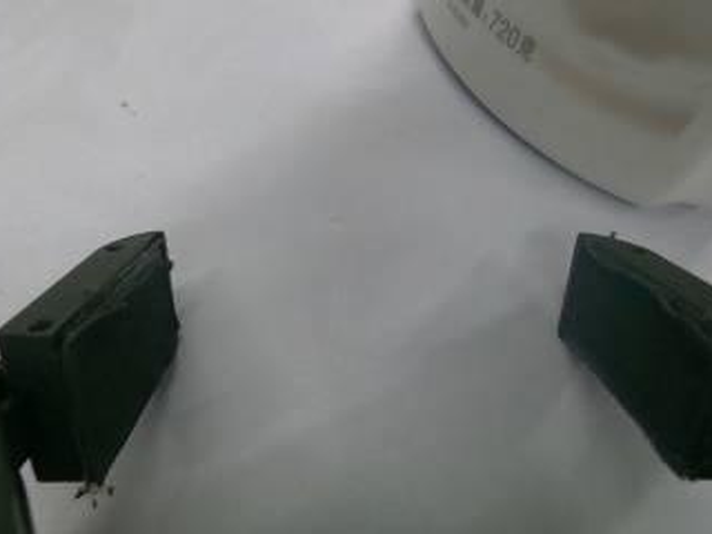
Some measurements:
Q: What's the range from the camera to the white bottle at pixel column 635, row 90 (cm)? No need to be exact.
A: 10
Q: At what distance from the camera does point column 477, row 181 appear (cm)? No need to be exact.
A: 12
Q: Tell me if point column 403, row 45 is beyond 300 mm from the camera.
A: no
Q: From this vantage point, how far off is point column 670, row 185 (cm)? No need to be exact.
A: 11
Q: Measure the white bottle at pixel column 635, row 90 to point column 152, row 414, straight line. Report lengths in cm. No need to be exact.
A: 12
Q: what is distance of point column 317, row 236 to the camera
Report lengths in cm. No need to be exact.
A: 11
